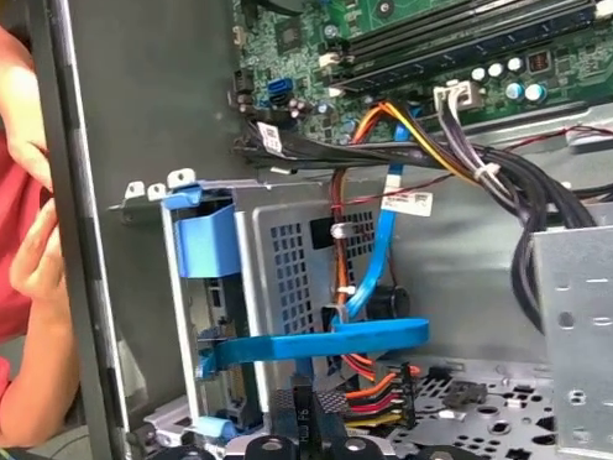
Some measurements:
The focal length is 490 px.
(1) Less than 18 inches from the camera: is that where point (384, 57) is?
Solution: Yes.
(2) Where along the depth axis is point (606, 73), counting from the camera? Roughly is fine.
Solution: It's 10 inches away.
(3) How much extra distance from the camera does point (491, 125) have compared with point (194, 392)? Roughly is fine.
Solution: It's 2 inches farther away.
(4) distance from camera to point (127, 262)? Roughly is fine.
Solution: The depth is 10 inches.
(5) At what distance from the camera does point (429, 282) appear? Roughly is fine.
Solution: Point (429, 282) sits about 13 inches away.
(6) Compute the depth of point (583, 271) in camera coordinates. Roughly is fine.
Solution: 5 inches, roughly.
